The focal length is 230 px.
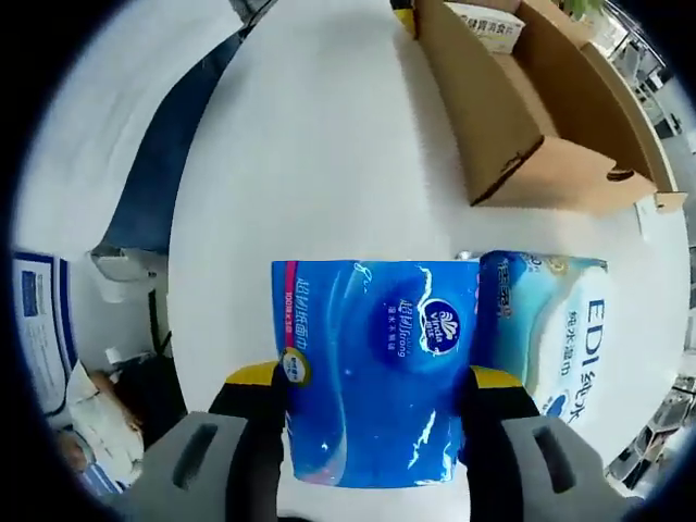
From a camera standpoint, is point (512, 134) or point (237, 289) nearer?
point (512, 134)

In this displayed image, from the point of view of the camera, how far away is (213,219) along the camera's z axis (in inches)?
6.33

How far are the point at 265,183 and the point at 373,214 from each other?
88 mm

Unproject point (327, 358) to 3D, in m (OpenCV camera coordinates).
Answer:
(-0.013, 0.034, 0.078)

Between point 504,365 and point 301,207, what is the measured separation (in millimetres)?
161

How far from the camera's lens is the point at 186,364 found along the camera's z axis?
0.155 m

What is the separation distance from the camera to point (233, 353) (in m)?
0.152

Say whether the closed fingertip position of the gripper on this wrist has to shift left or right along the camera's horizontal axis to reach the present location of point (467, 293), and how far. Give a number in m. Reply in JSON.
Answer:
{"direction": "right", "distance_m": 0.027}

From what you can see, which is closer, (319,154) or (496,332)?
(496,332)

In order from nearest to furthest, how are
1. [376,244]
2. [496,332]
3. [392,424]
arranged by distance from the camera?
[392,424] < [496,332] < [376,244]

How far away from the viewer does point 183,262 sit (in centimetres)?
16.1

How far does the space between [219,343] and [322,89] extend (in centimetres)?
24.0

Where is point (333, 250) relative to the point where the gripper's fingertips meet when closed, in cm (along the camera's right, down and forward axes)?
(-3.1, -6.6, 2.3)

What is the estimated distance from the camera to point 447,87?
13.4 cm

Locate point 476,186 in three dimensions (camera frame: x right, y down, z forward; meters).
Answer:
(0.074, -0.052, 0.130)

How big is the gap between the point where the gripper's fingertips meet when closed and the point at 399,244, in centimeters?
7.4

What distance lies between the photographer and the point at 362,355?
7.6cm

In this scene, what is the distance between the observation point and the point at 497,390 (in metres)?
0.070

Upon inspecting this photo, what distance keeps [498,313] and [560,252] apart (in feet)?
0.353

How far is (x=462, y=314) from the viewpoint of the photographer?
0.076 m

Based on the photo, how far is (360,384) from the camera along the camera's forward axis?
0.076m

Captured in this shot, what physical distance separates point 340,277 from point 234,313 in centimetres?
12.3

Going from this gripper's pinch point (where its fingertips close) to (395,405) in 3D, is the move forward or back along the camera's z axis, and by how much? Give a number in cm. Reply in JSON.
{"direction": "back", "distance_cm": 5.3}

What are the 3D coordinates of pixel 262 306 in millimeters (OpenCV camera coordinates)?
(-72, 29, 152)

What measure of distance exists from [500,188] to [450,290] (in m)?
0.078

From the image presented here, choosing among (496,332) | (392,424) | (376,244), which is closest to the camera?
(392,424)

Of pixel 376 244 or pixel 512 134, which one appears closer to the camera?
pixel 512 134
